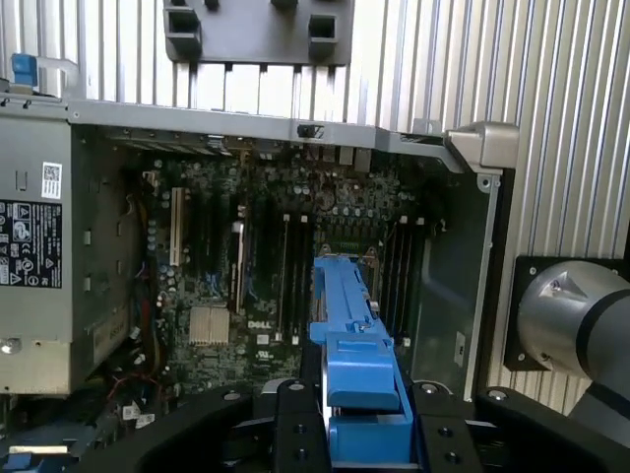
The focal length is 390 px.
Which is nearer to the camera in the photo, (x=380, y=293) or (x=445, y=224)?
(x=445, y=224)

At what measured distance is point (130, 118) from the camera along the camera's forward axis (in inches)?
10.76

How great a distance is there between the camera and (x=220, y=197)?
17.02 inches

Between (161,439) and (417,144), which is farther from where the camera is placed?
(417,144)

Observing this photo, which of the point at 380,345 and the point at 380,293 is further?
the point at 380,293

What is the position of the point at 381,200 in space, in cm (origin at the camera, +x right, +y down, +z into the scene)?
(7.6, -4.5, 45.3)

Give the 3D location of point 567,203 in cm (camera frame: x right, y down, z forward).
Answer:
(33.3, -4.7, 50.7)

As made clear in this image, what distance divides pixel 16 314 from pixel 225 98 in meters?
0.29

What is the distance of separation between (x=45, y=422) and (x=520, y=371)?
558 millimetres

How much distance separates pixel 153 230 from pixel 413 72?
1.163 ft

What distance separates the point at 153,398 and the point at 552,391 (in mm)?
531

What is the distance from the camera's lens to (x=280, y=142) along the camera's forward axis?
0.980ft

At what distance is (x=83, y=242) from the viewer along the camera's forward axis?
11.93 inches

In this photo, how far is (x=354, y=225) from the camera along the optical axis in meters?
0.45

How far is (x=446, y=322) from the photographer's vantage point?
402 mm

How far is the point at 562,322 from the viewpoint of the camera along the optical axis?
1.473 feet

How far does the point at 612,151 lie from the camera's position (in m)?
0.51

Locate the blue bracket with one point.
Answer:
[349, 334]
